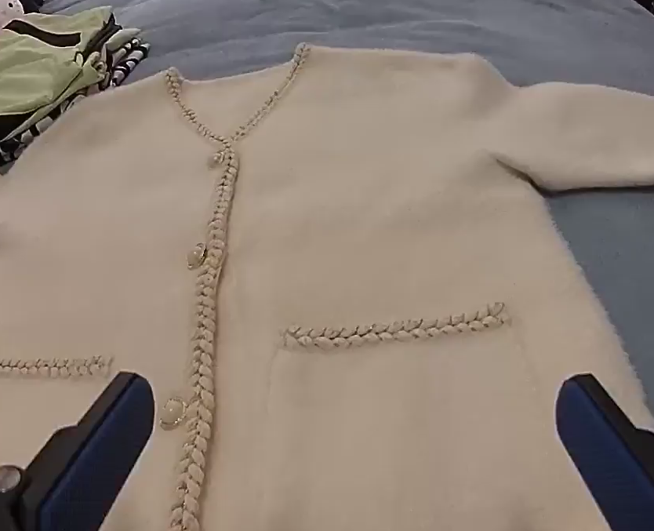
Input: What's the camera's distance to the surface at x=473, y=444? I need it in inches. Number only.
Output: 8.8
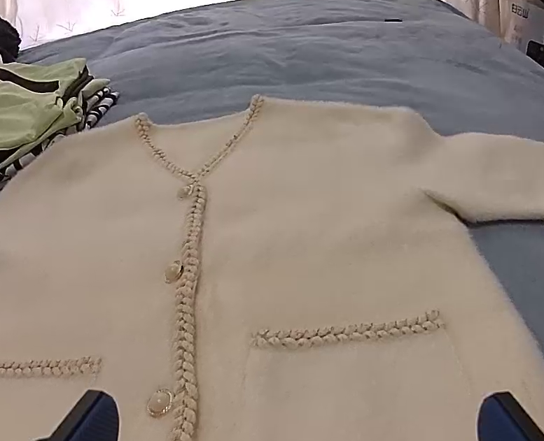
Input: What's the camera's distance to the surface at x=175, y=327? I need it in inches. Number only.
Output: 12.2
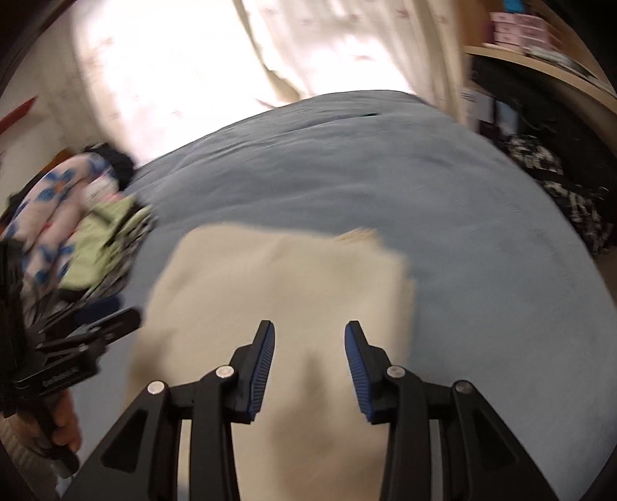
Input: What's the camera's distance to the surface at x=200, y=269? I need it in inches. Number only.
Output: 9.8
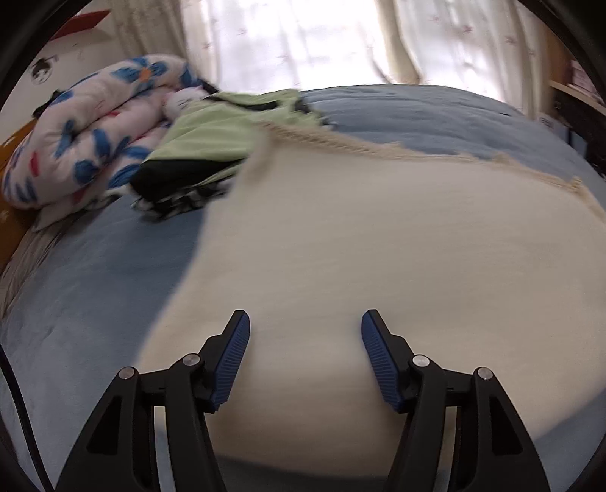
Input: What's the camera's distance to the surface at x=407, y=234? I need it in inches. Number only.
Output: 6.0
